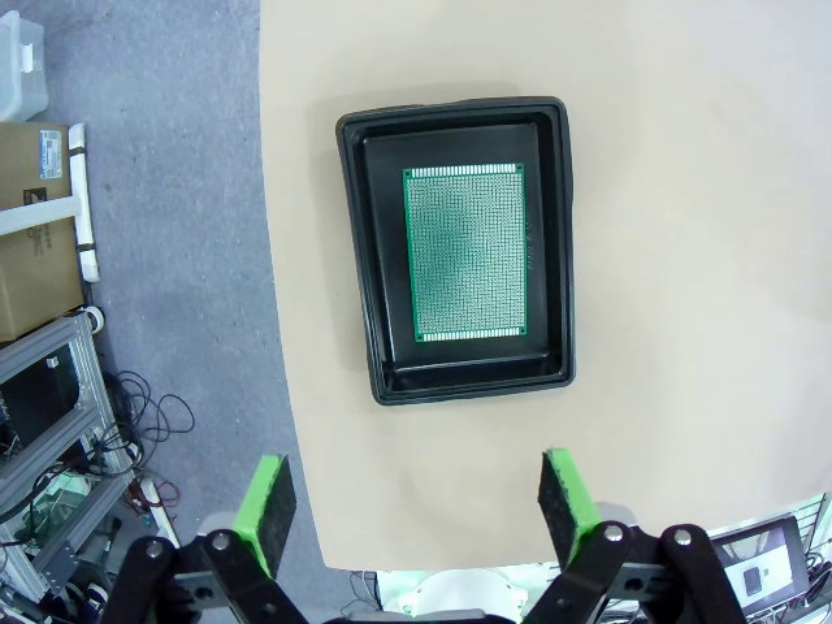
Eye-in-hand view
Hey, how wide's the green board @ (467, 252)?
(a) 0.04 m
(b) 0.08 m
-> b
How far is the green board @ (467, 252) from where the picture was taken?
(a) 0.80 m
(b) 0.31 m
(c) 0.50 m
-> b
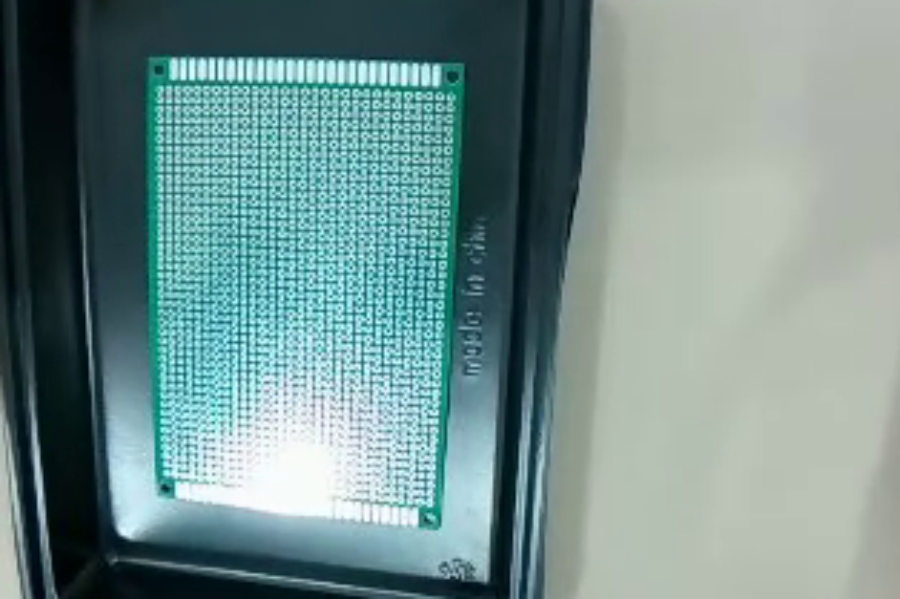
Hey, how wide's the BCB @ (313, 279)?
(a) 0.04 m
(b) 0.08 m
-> b
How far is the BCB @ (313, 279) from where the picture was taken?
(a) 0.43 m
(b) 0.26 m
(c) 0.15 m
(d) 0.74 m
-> b
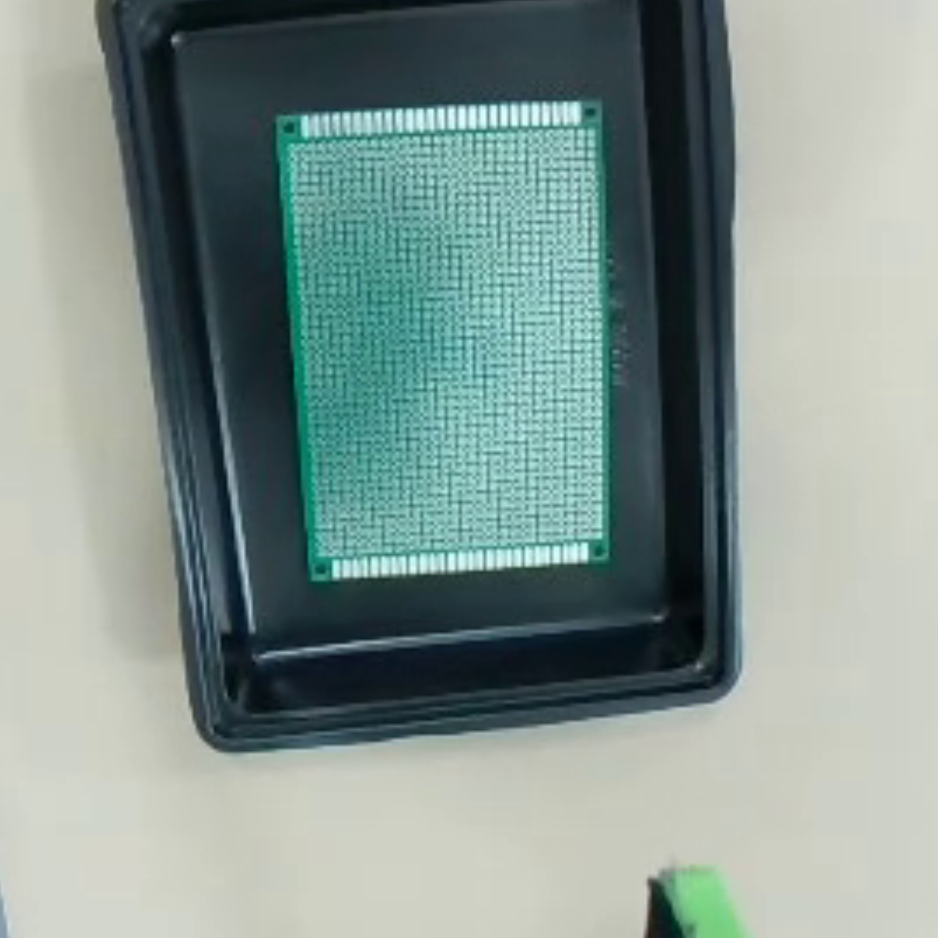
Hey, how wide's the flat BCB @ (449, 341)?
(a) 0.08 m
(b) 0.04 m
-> a
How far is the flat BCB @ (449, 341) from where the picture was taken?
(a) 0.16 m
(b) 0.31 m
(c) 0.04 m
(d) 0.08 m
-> b
